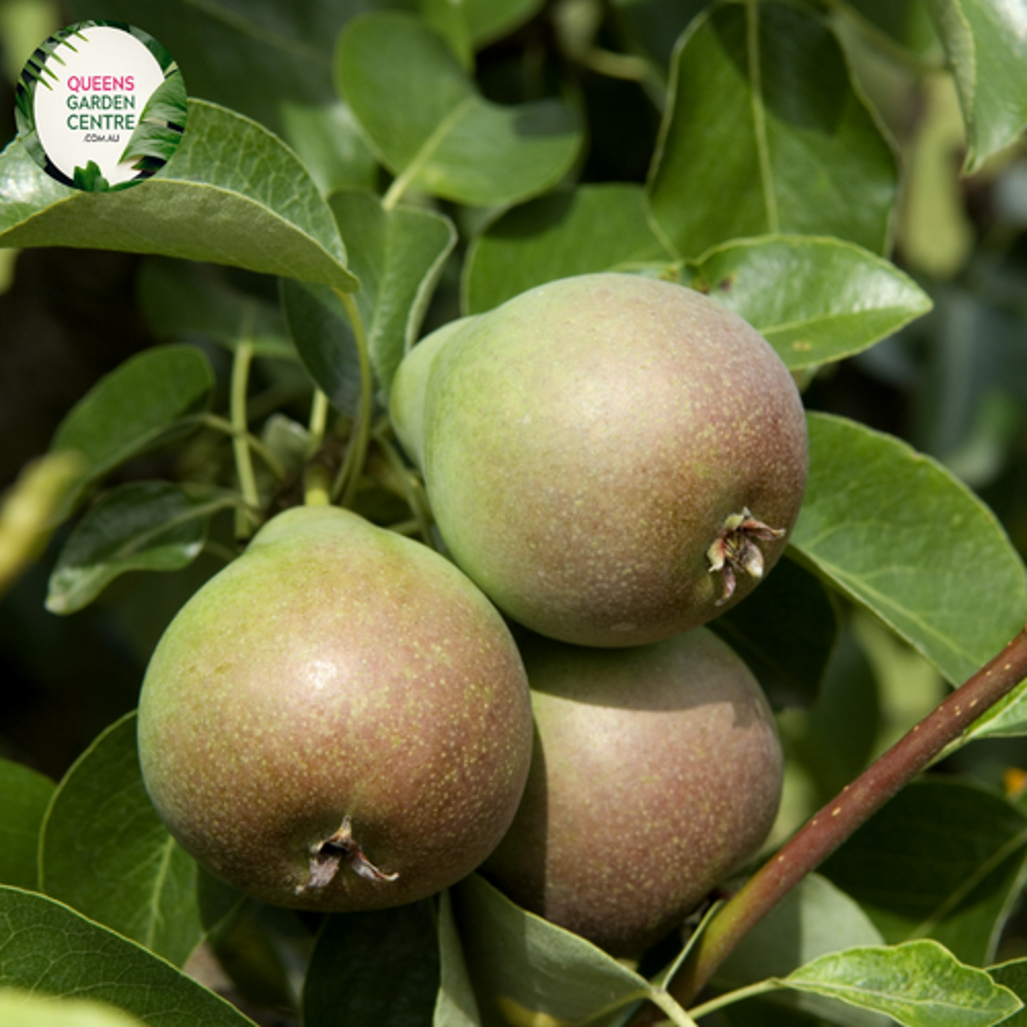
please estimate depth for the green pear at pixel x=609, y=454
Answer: 12.3 in
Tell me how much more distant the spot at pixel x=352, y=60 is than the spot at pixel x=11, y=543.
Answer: 10.0 in
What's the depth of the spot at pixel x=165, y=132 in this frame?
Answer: 13.2 in
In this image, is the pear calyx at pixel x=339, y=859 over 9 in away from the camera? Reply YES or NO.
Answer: YES
